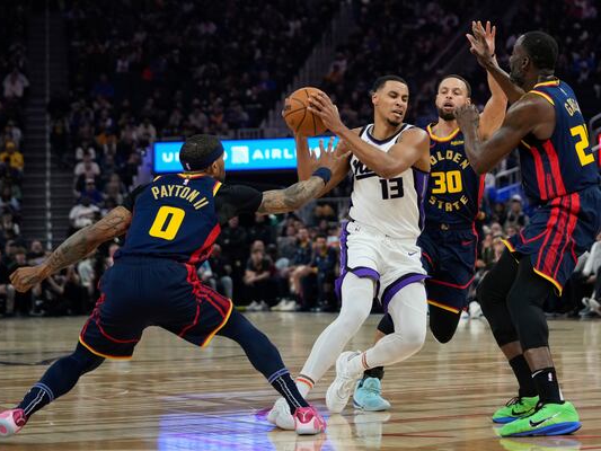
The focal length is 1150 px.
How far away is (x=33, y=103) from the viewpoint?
30.6m

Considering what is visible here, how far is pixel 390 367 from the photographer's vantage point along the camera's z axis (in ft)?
32.0

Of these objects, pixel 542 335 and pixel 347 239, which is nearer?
pixel 542 335

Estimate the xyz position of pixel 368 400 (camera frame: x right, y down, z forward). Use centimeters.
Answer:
(42, 109, 711)

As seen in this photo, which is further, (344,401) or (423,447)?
(344,401)

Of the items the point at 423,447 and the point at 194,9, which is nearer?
the point at 423,447

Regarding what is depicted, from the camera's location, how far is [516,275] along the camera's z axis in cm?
617

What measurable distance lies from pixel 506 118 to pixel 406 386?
2888mm

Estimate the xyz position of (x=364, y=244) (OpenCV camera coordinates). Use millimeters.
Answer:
(390, 113, 6962)

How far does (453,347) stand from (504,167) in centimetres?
1395

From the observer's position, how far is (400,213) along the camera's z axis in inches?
277

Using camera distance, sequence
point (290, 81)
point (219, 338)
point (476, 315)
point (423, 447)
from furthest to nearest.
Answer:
1. point (290, 81)
2. point (476, 315)
3. point (219, 338)
4. point (423, 447)

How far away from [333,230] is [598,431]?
16.4 m

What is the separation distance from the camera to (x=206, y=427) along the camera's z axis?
20.7 feet

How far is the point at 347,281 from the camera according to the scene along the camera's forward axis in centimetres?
687

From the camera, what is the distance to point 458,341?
42.6ft

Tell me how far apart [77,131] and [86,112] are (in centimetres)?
56

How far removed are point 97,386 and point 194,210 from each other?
2962mm

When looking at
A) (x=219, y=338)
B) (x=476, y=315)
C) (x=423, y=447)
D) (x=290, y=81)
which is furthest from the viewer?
(x=290, y=81)

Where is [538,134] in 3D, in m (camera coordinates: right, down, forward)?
(1.25, -0.48, 6.02)

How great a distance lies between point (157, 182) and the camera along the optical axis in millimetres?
6161

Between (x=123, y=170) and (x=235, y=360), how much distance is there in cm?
1683

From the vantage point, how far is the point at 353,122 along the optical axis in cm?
2787
